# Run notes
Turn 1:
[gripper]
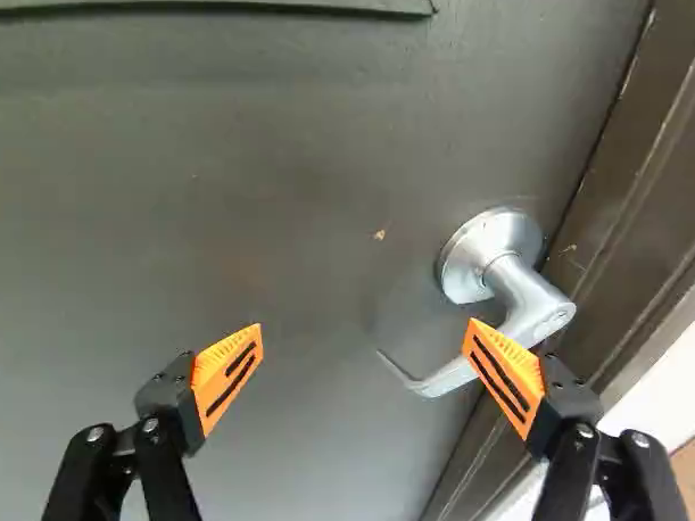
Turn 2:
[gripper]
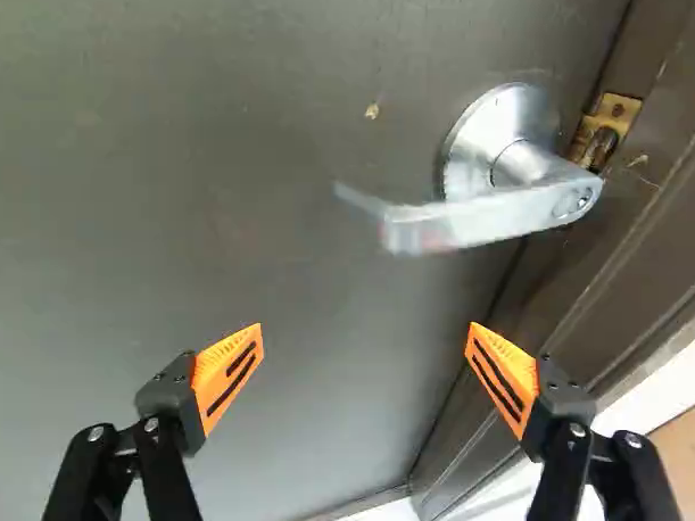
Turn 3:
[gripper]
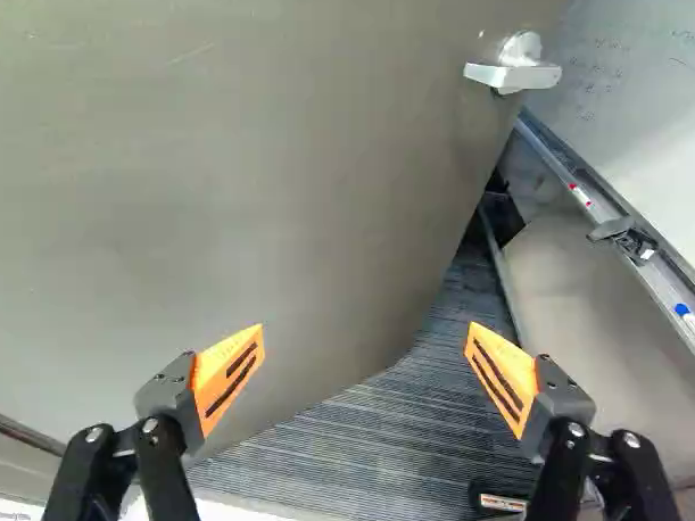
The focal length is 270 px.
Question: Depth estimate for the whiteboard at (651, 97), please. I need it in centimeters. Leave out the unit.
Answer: 70.2

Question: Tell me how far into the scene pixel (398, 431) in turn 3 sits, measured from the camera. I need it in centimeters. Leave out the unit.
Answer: 92.1

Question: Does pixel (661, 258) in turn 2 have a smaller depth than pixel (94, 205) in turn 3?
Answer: Yep

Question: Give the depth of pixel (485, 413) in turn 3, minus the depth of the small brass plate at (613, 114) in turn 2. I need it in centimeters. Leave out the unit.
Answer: 81.7

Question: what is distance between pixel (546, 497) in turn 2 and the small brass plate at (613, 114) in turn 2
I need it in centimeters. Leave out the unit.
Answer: 21.5

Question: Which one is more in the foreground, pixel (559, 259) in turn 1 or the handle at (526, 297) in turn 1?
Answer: handle at (526, 297) in turn 1

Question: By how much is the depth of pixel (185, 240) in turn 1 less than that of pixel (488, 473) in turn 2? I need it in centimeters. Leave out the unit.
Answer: 21.6

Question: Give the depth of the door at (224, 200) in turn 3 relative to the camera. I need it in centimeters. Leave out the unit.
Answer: 36.6

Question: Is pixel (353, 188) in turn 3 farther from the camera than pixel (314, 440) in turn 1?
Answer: Yep

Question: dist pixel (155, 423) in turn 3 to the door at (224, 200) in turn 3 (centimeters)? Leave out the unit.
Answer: 31.2

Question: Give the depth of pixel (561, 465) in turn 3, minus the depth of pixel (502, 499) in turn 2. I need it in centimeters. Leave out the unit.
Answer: -61.7

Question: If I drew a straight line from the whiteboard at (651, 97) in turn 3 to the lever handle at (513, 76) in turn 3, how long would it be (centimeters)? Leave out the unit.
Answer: 72.2

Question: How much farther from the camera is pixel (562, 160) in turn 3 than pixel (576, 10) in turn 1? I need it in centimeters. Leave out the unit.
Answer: 88.5

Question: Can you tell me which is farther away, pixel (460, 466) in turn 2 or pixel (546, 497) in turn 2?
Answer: pixel (460, 466) in turn 2

